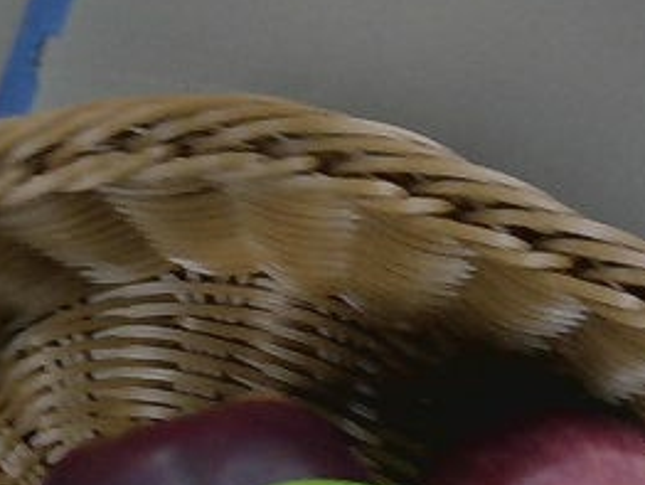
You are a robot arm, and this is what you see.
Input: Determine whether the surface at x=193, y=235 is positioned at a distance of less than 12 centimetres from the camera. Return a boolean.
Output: false
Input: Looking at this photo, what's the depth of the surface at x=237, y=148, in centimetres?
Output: 22 centimetres
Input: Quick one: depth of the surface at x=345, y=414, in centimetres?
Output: 28 centimetres
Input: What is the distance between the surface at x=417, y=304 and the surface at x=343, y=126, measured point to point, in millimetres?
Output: 60 millimetres
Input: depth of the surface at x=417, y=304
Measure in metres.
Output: 0.27 metres
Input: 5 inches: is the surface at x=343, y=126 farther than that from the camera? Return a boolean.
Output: true
